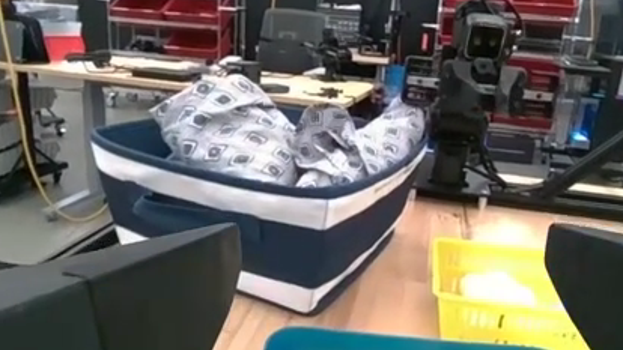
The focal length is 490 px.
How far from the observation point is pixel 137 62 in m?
2.577

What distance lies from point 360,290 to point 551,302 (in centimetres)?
18.6

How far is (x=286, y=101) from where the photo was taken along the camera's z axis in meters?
1.942

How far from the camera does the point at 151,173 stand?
439mm

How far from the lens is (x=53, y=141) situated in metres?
2.995

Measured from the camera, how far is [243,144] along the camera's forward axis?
46.1 cm

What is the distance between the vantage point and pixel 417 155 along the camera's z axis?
0.529 metres

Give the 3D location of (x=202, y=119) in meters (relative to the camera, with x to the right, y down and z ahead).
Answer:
(-0.102, -0.053, 0.471)

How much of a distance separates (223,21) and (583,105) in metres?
2.996

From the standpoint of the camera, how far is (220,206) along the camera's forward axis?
16.41 inches

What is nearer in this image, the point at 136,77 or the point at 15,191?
the point at 136,77

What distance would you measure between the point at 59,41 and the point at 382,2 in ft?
8.180

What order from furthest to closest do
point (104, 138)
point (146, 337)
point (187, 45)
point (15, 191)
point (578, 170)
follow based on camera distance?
point (187, 45), point (15, 191), point (578, 170), point (104, 138), point (146, 337)

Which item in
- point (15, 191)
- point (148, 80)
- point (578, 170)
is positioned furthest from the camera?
point (15, 191)

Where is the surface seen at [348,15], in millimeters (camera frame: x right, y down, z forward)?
(309, -1312, 3973)

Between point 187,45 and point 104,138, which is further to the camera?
point 187,45

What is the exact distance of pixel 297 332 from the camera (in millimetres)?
310

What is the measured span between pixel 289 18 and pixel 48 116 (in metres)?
1.528

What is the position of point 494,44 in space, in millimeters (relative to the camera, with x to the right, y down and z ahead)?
(217, -155, 558)

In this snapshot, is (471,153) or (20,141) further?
(20,141)

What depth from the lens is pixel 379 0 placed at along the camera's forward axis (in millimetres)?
3991

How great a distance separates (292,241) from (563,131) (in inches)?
144.34

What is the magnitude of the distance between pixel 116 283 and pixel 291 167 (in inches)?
15.82
